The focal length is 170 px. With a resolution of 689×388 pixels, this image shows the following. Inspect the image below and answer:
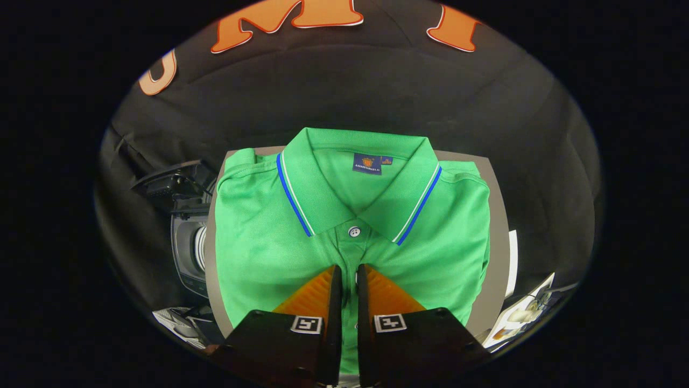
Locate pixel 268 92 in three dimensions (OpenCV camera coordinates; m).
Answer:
(-0.228, -0.334, 0.361)

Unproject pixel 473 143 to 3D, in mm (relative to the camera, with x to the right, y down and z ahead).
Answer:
(495, -245, 528)

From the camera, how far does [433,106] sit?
403 mm

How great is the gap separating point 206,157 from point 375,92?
786 millimetres

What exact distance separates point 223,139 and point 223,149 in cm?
6.9

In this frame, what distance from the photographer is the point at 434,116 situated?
44.2cm

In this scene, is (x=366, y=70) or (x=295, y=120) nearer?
(x=366, y=70)

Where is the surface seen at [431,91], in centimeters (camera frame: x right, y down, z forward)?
(22.7, -33.4, 35.1)

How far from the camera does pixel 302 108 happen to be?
43.1 cm

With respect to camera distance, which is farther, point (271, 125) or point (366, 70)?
point (271, 125)

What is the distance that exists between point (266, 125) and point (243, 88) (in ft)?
0.591

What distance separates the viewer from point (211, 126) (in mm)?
439

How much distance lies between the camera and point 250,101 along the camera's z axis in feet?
1.234

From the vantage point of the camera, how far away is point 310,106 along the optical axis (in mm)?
429

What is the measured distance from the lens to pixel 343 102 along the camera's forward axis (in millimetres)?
418

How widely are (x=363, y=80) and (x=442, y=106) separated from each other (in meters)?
0.252

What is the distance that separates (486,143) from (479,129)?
11.5 centimetres

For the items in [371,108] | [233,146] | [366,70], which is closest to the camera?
[366,70]

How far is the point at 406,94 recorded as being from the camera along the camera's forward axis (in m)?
0.378

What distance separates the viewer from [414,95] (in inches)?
14.80

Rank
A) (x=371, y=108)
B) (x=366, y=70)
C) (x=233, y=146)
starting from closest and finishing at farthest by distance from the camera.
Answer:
1. (x=366, y=70)
2. (x=371, y=108)
3. (x=233, y=146)

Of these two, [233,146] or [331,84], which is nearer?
[331,84]

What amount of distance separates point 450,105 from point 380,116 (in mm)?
231
